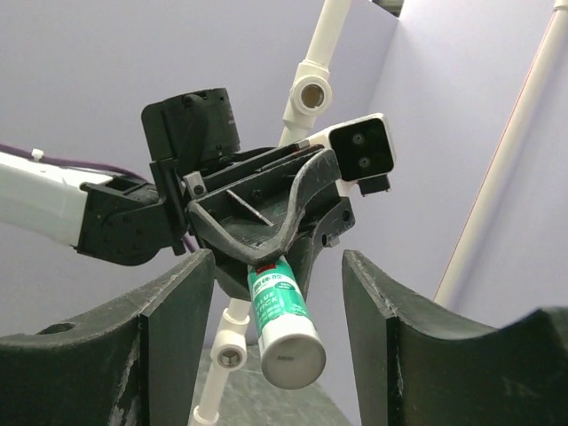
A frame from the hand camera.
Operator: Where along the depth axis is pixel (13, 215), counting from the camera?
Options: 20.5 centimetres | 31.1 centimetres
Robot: 31.1 centimetres
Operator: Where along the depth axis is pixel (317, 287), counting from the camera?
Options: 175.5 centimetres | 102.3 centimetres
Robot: 102.3 centimetres
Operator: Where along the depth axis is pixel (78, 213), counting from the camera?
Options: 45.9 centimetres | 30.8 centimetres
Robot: 30.8 centimetres
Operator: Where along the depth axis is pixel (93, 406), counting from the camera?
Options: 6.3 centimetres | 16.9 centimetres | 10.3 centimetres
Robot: 6.3 centimetres
